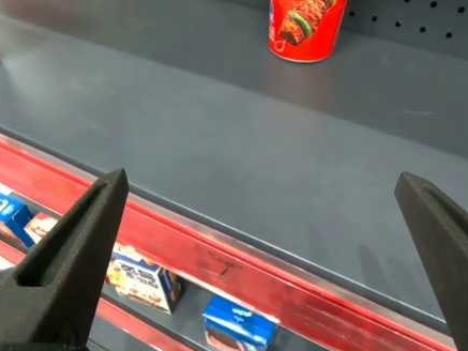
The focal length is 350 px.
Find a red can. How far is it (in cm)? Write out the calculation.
Position in the image: (303, 19)
Opposite edges: (270, 31), (337, 31)
Apparent size = 337 - 270 = 67 px
Physical size: about 6.4 cm
Distance = focal length * physical size / apparent size = 350 * 6.4 / 67 = 33.4 cm
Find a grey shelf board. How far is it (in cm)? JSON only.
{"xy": [266, 143], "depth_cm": 28.1}
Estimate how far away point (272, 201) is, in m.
0.246
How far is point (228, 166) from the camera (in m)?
0.265
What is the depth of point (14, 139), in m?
0.276
